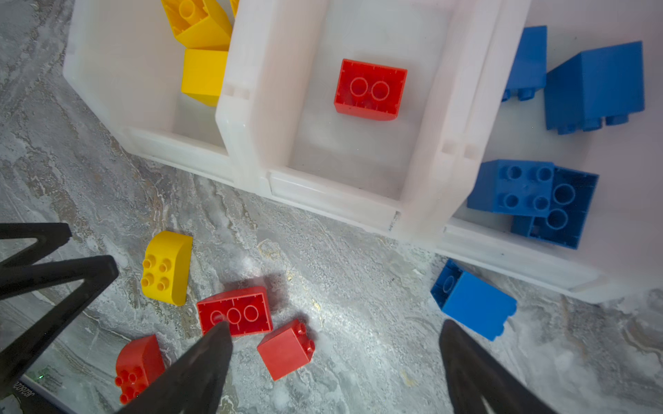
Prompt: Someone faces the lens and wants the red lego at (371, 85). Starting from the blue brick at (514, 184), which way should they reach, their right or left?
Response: right

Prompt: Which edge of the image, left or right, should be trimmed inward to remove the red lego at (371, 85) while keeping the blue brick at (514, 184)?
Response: left

